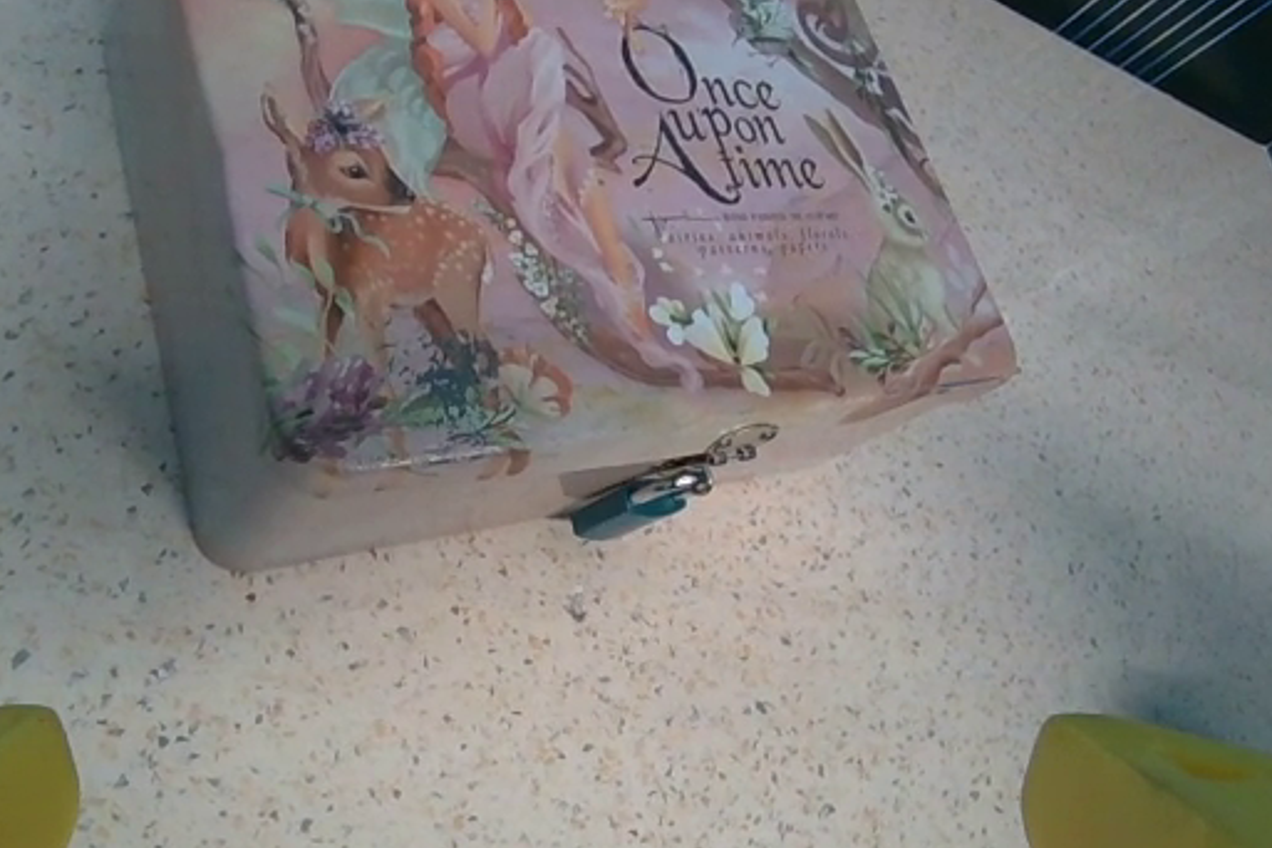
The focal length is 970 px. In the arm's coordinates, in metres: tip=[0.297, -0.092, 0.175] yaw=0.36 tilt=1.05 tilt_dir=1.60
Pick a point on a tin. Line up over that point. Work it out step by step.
Tin: at (487, 184)
Spot straight below the gripper: (195, 841)
Gap right in the image ≈ 0.025 m
Gap up in the image ≈ 0.138 m
Image right, in the arm's axes = (cos(yaw), sin(yaw)) = (cos(0.36), sin(0.36)) = (0.936, 0.352)
Image up, in the arm's axes = (-sin(yaw), cos(yaw)) = (-0.352, 0.936)
Move = gap right × image right + gap up × image up = 0.025 × (0.936, 0.352) + 0.138 × (-0.352, 0.936) = (-0.025, 0.138) m
Goal = tip + move = (0.297, -0.092) + (-0.025, 0.138) = (0.272, 0.046) m
Length of the move = √((-0.025)² + 0.138²) = 0.140 m
Already lined up (within 0.02 m)? 0.140 ≥ 0.02, so no
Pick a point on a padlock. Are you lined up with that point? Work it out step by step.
Padlock: at (626, 504)
Spot straight below the gripper: (195, 841)
Gap right in the image ≈ 0.095 m
Gap up in the image ≈ 0.089 m
Image right, in the arm's axes = (cos(yaw), sin(yaw)) = (cos(0.36), sin(0.36)) = (0.936, 0.352)
Image up, in the arm's axes = (-sin(yaw), cos(yaw)) = (-0.352, 0.936)
Move = gap right × image right + gap up × image up = 0.095 × (0.936, 0.352) + 0.089 × (-0.352, 0.936) = (0.058, 0.117) m
Goal = tip + move = (0.297, -0.092) + (0.058, 0.117) = (0.355, 0.025) m
Length of the move = √(0.058² + 0.117²) = 0.131 m
Lined up (within 0.02 m)? 0.131 ≥ 0.02, so no
